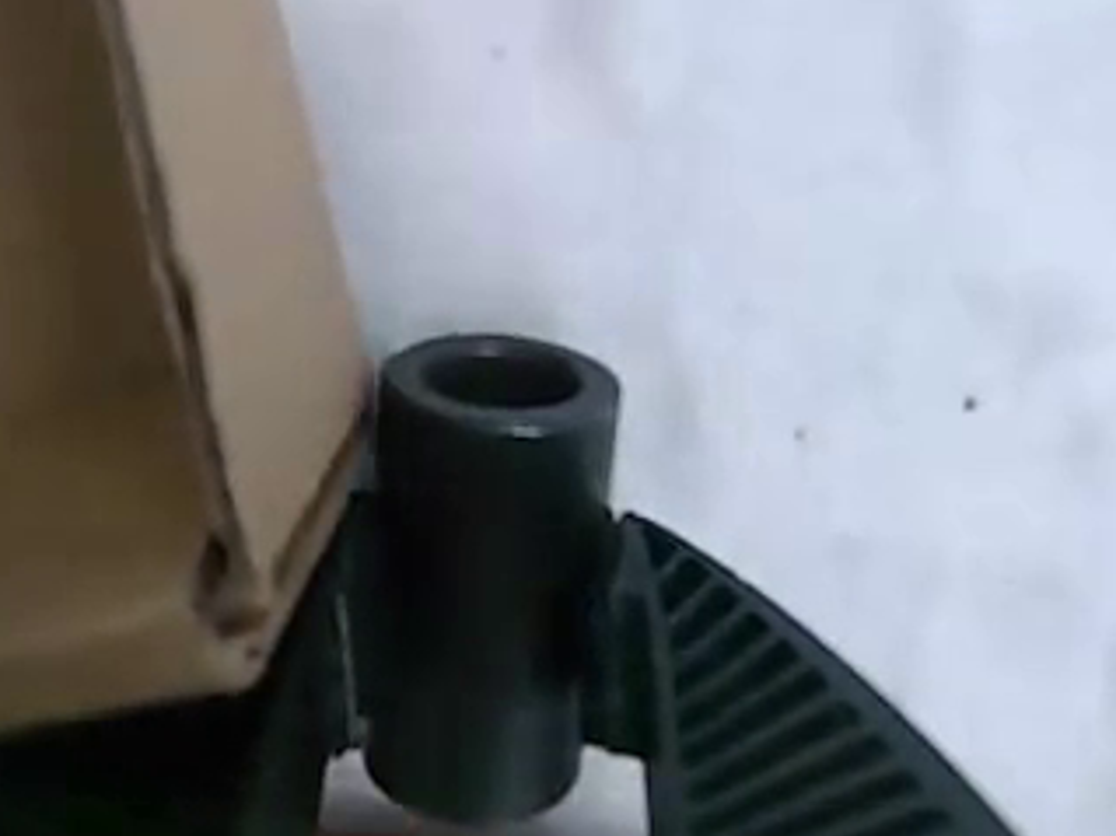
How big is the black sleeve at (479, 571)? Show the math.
Real size ≈ 3.8 cm
Endpoints: (452, 823), (506, 337)
Apparent size = √((506 - 452)² + (823 - 337)²) = 489 px
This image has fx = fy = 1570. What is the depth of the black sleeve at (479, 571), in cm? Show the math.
Depth = focal length · real size / apparent size = 1570 · 3.8 / 489 = 12.2 cm
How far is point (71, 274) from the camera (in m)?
0.12
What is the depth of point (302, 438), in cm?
10.3
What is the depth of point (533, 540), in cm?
11.4
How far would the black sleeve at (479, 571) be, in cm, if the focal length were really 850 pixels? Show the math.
Depth = focal length · real size / apparent size = 850 · 3.8 / 489 = 6.6 cm
